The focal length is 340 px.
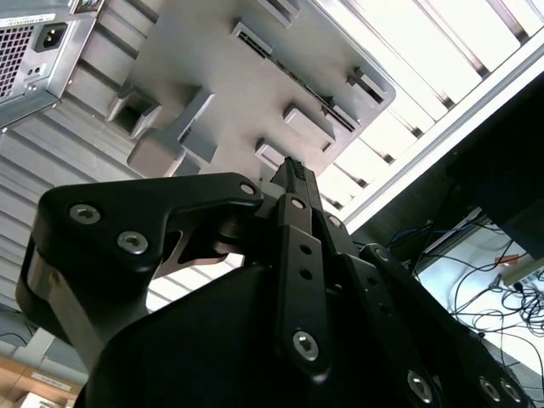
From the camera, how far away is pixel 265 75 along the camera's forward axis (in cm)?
32.0

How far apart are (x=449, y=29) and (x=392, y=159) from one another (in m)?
0.13

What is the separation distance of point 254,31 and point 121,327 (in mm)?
292

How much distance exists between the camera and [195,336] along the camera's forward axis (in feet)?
0.21

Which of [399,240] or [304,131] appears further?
[399,240]

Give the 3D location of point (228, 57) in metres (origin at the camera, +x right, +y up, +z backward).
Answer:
(-0.040, 0.134, -0.313)

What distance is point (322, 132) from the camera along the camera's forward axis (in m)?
0.34

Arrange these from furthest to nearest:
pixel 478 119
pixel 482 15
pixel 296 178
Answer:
pixel 478 119
pixel 482 15
pixel 296 178

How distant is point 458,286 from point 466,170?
0.52m

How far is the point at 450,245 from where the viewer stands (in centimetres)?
129.1

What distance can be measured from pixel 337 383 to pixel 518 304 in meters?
1.84

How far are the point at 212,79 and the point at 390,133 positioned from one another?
190 mm

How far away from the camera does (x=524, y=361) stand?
1735 mm

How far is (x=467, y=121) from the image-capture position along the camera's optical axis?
0.34 meters

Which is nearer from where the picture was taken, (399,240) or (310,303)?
(310,303)

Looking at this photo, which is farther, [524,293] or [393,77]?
[524,293]

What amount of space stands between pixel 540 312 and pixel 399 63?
68.23 inches

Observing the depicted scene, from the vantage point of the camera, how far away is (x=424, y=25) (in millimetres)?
298

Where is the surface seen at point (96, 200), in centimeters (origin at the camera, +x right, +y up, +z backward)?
(-4.2, 0.0, -8.1)

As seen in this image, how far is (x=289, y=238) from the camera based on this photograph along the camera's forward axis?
97 millimetres

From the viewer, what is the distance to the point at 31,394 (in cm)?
84.4

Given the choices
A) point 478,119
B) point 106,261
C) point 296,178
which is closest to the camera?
point 106,261

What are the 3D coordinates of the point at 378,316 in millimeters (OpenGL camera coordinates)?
(26, -28, -80)
